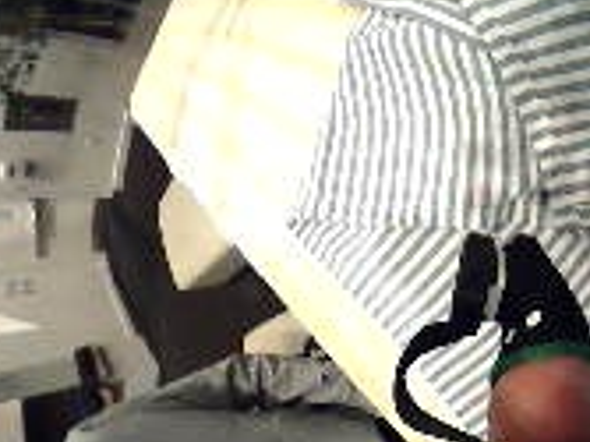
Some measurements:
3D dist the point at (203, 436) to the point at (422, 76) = 49 centimeters
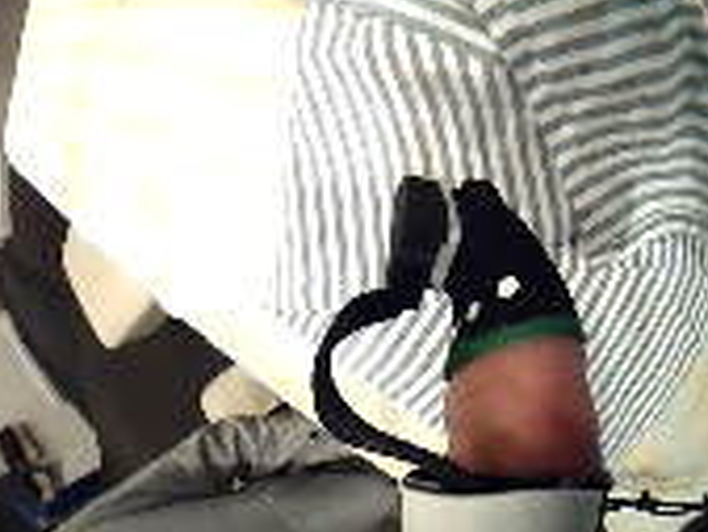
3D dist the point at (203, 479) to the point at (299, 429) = 17 centimeters
